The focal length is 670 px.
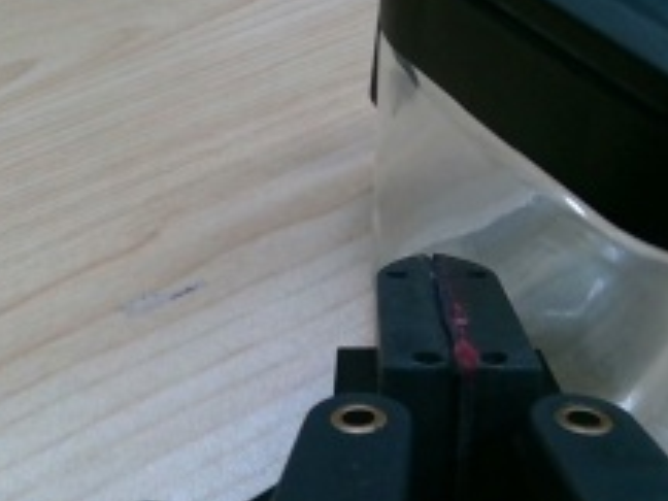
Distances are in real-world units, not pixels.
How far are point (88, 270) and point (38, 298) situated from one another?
1.2cm

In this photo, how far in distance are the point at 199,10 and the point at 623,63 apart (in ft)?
0.657

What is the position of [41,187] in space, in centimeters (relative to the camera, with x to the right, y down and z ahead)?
(-7.7, -1.7, 18.0)

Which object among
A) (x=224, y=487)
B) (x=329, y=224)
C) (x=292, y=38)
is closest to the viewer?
(x=224, y=487)

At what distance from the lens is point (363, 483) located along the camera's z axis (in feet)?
0.201

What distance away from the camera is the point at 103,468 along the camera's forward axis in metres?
0.126

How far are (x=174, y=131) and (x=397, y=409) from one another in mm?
144

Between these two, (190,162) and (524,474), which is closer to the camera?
(524,474)

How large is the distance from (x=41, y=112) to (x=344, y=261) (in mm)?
107

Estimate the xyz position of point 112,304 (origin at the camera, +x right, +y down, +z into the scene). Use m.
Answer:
(-0.050, 0.012, 0.153)

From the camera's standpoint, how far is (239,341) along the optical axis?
0.146 metres

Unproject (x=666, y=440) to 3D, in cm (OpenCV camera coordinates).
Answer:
(6.6, 3.8, 12.8)

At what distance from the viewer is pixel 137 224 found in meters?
0.171

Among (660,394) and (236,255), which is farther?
(236,255)

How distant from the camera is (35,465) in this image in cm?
12.7

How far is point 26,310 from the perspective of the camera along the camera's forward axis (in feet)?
0.501

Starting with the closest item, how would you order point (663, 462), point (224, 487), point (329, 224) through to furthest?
point (663, 462), point (224, 487), point (329, 224)

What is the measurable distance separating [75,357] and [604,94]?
116 millimetres

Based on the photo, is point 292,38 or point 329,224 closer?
point 329,224

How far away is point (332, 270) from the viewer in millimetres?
160

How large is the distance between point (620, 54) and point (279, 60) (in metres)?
0.162

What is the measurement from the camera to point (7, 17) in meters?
0.241

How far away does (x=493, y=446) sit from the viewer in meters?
0.079
